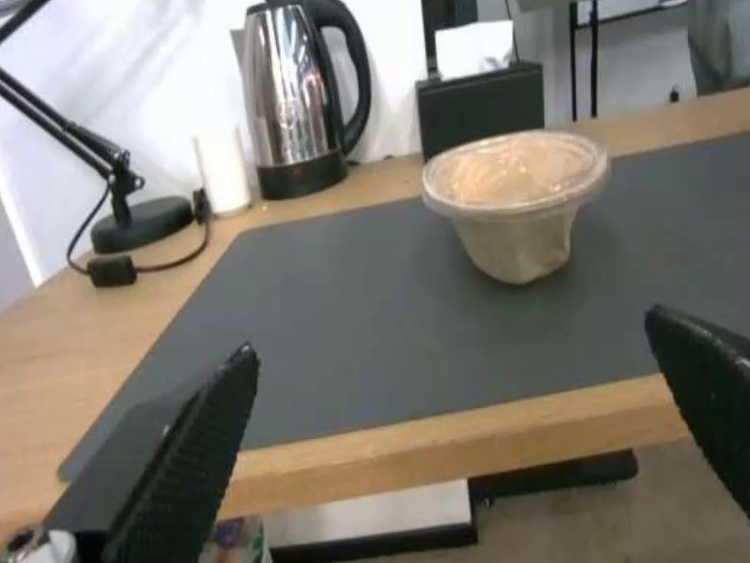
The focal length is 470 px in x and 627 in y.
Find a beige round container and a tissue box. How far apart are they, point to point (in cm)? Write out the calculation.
Beige round container: pixel (526, 220), depth ≈ 31.5 cm
Tissue box: pixel (468, 109), depth ≈ 75.1 cm
Offset across the image ≈ 18.9 cm
Depth offset = 75.1 - 31.5 = 43.6 cm
Total distance = √(offset across the image² + depth offset²) = √(18.9² + 43.6²) = 47.5 cm
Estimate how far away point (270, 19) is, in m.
0.698
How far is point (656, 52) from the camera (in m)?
2.677
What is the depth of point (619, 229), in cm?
44.5
